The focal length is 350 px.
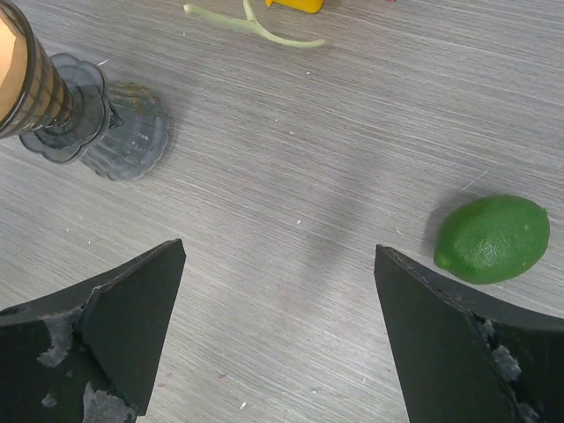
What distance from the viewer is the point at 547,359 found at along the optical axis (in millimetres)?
54

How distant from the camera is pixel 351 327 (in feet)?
1.076

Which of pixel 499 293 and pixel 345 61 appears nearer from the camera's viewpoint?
pixel 499 293

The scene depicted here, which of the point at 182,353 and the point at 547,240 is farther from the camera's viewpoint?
the point at 182,353

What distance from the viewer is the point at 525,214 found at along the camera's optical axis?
0.832 ft

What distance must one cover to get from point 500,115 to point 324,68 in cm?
17.0

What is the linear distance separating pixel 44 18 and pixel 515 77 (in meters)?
0.545

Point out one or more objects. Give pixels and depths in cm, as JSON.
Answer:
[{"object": "lime", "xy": [492, 238], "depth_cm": 25.4}]

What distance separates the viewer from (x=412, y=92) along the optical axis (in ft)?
1.078

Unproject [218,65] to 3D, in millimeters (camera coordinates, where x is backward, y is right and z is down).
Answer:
(-377, -71, -160)

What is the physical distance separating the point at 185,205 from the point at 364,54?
0.795 ft

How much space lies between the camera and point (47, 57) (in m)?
0.239

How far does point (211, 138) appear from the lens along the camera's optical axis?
373mm

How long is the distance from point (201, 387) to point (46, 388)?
0.329 m

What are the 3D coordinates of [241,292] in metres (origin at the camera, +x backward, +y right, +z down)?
(-0.355, -0.043, 0.083)

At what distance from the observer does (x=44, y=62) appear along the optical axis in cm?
23.1

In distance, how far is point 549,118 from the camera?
0.988 feet

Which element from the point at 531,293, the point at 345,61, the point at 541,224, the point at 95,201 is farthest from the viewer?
the point at 95,201
